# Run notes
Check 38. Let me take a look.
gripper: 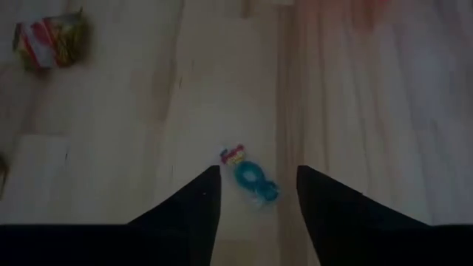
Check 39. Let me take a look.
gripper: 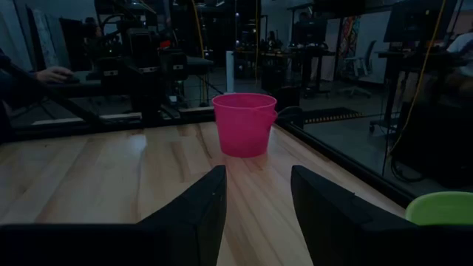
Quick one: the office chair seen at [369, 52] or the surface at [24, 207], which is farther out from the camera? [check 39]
The office chair seen at [369, 52].
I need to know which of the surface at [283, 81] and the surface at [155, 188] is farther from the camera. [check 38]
It's the surface at [283, 81].
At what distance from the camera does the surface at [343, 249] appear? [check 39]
Close to 6.3 centimetres.
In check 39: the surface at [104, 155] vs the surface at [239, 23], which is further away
The surface at [239, 23] is further away.
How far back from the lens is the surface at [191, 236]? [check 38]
Roughly 6.1 centimetres from the viewpoint.
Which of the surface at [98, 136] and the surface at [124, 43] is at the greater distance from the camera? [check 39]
The surface at [98, 136] is the more distant one.
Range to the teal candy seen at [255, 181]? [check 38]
Estimated at 21.6 centimetres.
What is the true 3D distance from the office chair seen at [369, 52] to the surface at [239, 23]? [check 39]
It comes to 262.6 centimetres.
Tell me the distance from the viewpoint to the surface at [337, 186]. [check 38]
It's about 8.3 centimetres away.
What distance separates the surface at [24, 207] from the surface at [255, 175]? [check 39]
About 37.4 centimetres apart.
